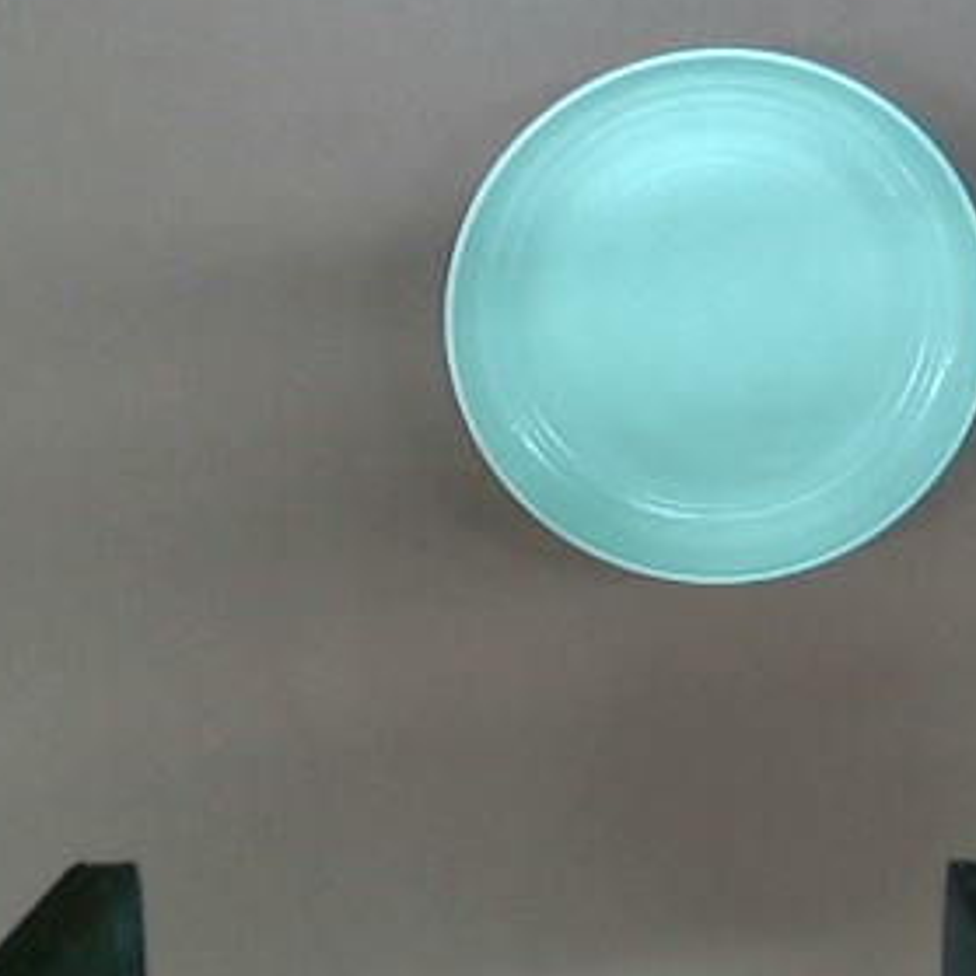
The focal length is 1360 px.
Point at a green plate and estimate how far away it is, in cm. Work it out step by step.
Pixel: (718, 302)
Endpoints: (722, 50), (722, 582)
Size in pixels = 582 - 50 = 532 px
Actual size: about 19.8 cm
Distance = focal length * actual size / size in pixels = 1360 * 19.8 / 532 = 50.6 cm
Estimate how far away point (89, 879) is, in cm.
15.4
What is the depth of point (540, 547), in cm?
54.0
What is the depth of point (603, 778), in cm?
56.8
